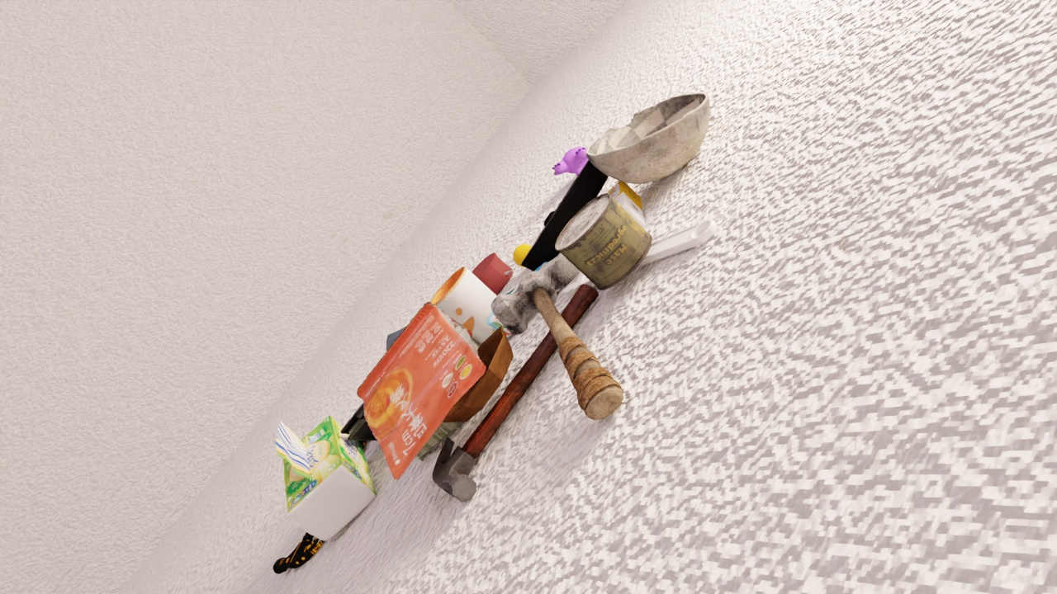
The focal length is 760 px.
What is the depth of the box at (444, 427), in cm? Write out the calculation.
Edges: (473, 341), (423, 460)
Real size ~ 18.6 cm
Size in the image = sqrt((473 - 423)**2 + (460 - 341)**2) = 129 px
Distance = focal length * real size / size in the image = 760 * 18.6 / 129 = 109.6 cm
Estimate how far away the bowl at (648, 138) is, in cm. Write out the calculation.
Edges: (595, 167), (708, 98)
Real size ~ 18.2 cm
Size in the image = sqrt((708 - 595)**2 + (167 - 98)**2) = 132 px
Distance = focal length * real size / size in the image = 760 * 18.2 / 132 = 104.8 cm
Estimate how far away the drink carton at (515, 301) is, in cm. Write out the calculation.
Edges: (543, 270), (507, 333)
Real size ~ 10.5 cm
Size in the image = sqrt((543 - 507)**2 + (333 - 270)**2) = 73 px
Distance = focal length * real size / size in the image = 760 * 10.5 / 73 = 109.3 cm
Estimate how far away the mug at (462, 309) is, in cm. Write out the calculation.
Edges: (444, 282), (498, 328)
Real size ~ 11.1 cm
Size in the image = sqrt((498 - 444)**2 + (328 - 282)**2) = 71 px
Distance = focal length * real size / size in the image = 760 * 11.1 / 71 = 118.8 cm
